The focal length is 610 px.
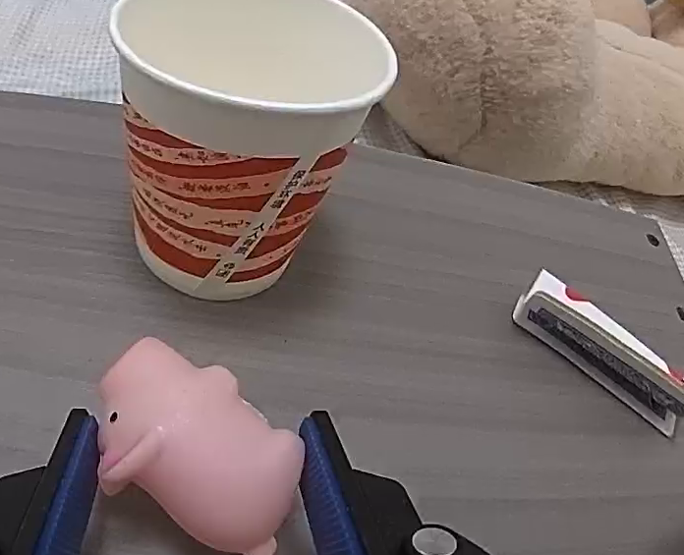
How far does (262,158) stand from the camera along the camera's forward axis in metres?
0.13

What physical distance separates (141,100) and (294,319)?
0.09 meters

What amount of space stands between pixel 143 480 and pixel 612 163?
445mm

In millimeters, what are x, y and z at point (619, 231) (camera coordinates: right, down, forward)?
(141, -22, 280)

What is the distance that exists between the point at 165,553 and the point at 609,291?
20.8 centimetres

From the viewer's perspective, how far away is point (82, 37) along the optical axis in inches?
16.33

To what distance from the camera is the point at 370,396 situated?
178 millimetres

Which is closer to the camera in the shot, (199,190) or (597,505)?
(199,190)

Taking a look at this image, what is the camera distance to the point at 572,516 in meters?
0.17

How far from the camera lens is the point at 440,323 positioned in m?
0.20

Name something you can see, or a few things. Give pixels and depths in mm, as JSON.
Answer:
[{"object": "upright paper cup", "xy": [249, 138], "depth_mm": 127}, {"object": "large tan teddy bear", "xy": [641, 60], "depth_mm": 436}, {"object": "pink pig toy", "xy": [190, 463], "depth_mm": 102}]

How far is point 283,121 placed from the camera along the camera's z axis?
4.86 inches

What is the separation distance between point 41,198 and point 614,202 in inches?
18.84

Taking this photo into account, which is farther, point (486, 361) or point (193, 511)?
point (486, 361)

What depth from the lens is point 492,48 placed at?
32.1 centimetres

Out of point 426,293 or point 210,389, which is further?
point 426,293

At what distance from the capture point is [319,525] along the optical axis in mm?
99

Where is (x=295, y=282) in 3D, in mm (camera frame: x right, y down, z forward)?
(-15, 2, 197)
